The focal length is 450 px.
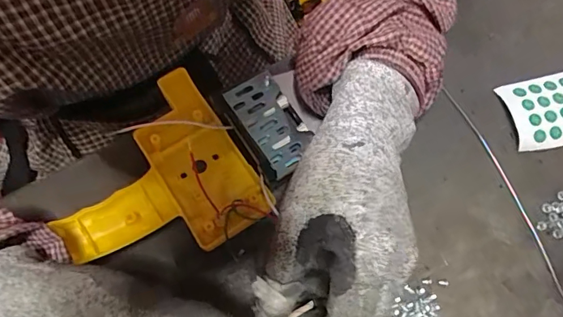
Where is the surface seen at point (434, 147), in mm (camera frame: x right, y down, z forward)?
(119, -9, 350)

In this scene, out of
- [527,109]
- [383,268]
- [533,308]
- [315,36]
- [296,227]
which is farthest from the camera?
[527,109]

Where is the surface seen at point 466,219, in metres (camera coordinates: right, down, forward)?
(0.137, 0.046, 0.335)

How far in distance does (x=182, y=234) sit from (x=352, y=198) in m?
0.150

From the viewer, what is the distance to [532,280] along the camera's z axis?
32.1 centimetres

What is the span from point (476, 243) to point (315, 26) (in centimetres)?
19.4

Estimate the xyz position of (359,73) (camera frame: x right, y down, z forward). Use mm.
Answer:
(47, -51, 270)

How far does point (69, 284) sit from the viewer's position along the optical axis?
0.735 feet

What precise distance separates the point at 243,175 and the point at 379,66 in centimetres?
13.1

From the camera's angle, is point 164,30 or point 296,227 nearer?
point 296,227

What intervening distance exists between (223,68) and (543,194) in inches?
13.91

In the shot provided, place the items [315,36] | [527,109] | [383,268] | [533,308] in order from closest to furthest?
[383,268] → [315,36] → [533,308] → [527,109]

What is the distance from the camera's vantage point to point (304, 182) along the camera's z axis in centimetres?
24.0

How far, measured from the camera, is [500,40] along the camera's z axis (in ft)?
1.233

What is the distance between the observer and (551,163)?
34.2 centimetres

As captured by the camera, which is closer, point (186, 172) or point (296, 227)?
point (296, 227)

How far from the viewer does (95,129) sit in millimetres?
458

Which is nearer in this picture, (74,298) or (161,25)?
(74,298)

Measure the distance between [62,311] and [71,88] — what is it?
176mm

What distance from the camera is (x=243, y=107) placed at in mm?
329

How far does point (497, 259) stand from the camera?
32.6 cm

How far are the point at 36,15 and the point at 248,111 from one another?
145 mm

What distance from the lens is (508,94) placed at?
0.355 m
